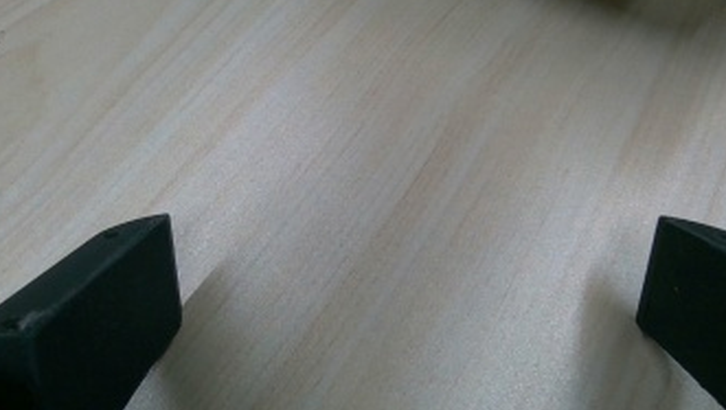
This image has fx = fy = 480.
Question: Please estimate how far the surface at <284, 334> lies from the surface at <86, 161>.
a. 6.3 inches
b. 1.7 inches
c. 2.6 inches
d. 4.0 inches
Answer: c.

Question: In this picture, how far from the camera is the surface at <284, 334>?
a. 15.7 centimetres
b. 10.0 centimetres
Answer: b.

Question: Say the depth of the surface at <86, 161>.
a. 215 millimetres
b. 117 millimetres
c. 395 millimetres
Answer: b.

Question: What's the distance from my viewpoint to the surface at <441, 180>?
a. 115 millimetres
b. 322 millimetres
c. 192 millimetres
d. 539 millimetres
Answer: a.

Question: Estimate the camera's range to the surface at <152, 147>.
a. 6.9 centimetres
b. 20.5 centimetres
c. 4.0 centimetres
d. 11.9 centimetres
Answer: d.

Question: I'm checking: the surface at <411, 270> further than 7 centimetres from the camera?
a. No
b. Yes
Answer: b.

